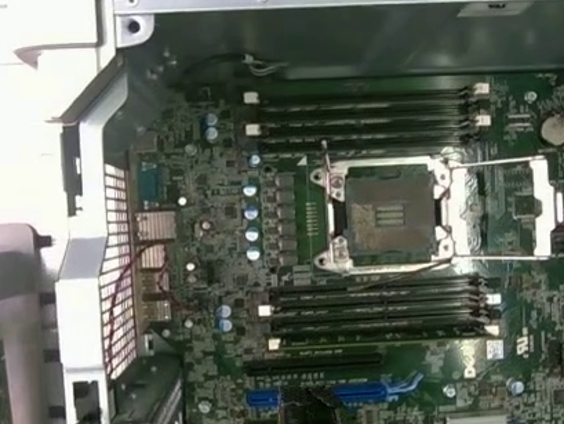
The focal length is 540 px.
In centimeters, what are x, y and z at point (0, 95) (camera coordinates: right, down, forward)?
(-19.3, -7.9, 37.5)

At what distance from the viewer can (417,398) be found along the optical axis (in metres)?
0.359

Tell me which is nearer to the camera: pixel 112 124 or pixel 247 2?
pixel 247 2

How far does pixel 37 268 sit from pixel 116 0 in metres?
0.227

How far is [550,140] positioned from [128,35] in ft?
0.917

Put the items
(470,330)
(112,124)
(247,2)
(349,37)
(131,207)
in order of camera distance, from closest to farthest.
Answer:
(247,2) → (112,124) → (349,37) → (131,207) → (470,330)

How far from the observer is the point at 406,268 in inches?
14.12

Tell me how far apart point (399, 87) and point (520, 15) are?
0.107 m

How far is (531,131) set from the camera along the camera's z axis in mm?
365

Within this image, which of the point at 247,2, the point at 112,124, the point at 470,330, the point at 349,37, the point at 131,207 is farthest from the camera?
the point at 470,330

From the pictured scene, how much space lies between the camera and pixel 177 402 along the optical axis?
1.072 ft

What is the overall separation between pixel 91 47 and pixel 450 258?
25.4 cm

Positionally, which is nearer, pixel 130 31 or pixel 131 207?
pixel 130 31

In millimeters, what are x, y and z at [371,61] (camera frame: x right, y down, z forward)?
(54, -91, 332)

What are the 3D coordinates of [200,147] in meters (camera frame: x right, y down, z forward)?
(-0.053, -0.042, 0.358)

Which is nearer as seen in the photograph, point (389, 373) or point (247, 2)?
point (247, 2)

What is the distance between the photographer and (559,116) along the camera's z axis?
359 millimetres

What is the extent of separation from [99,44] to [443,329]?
270mm

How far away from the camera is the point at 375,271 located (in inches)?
14.10

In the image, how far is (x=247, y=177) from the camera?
358 mm

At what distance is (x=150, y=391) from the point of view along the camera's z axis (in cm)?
28.9

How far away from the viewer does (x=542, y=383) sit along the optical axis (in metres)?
0.362

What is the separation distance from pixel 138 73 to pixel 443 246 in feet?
0.722
